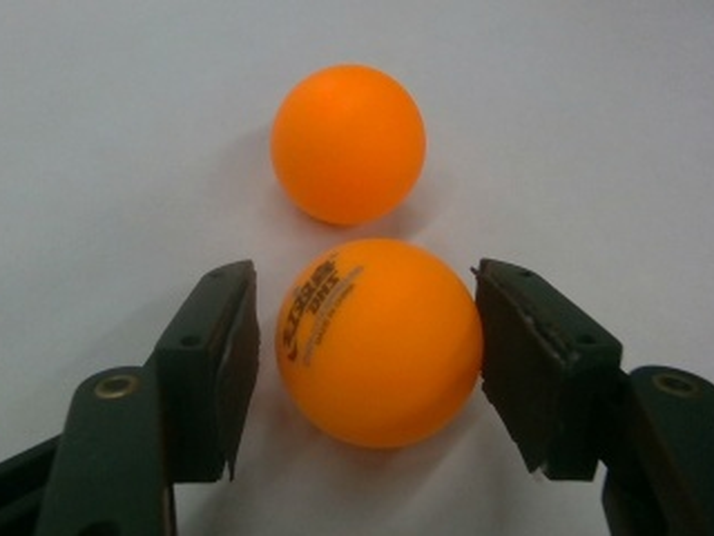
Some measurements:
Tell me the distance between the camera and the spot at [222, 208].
5.2 in
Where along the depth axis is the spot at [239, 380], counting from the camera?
3.2 in
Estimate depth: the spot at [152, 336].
4.3 in
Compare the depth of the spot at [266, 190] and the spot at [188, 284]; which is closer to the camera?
the spot at [188, 284]
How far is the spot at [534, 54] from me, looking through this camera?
7.8 in
